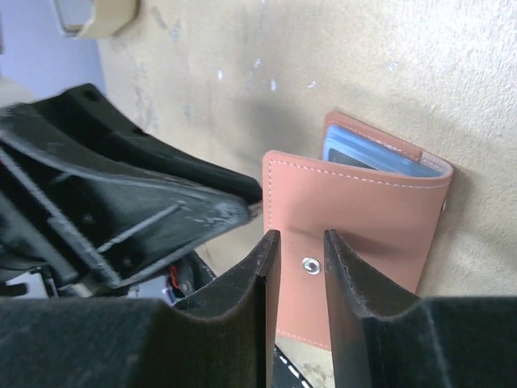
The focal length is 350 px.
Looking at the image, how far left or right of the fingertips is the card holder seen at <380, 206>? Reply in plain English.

3.1 cm to the right, approximately.

